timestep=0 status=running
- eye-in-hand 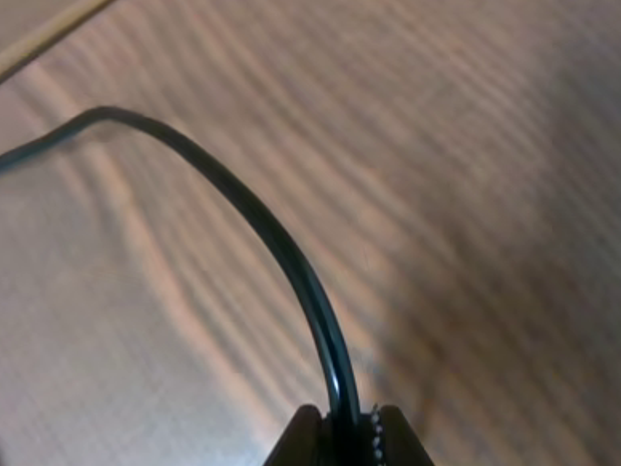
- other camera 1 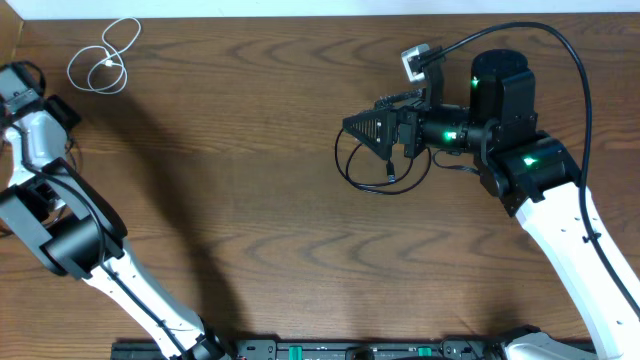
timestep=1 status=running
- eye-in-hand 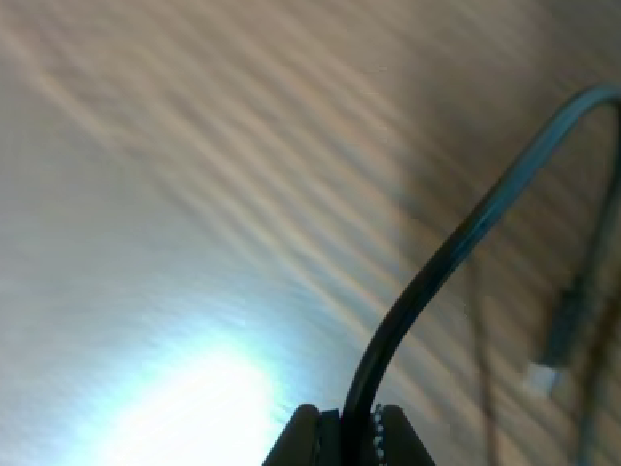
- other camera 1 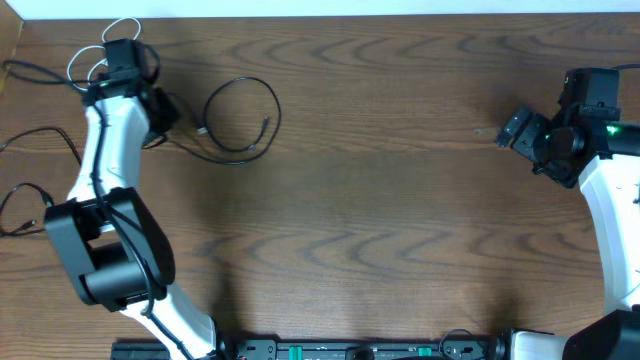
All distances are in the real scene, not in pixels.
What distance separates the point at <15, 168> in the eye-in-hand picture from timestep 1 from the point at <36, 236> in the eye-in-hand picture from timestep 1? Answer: The distance separating the point at <15, 168> in the eye-in-hand picture from timestep 1 and the point at <36, 236> in the eye-in-hand picture from timestep 1 is roughly 0.027 meters.
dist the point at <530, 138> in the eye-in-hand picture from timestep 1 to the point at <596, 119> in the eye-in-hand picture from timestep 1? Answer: The segment joining the point at <530, 138> in the eye-in-hand picture from timestep 1 and the point at <596, 119> in the eye-in-hand picture from timestep 1 has a length of 0.026 meters.
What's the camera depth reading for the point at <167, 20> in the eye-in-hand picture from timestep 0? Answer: The point at <167, 20> in the eye-in-hand picture from timestep 0 appears at a camera distance of 0.204 meters.
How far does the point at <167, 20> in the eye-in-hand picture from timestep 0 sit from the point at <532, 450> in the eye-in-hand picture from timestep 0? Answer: Taking depth into account, the point at <532, 450> in the eye-in-hand picture from timestep 0 and the point at <167, 20> in the eye-in-hand picture from timestep 0 are 0.196 meters apart.
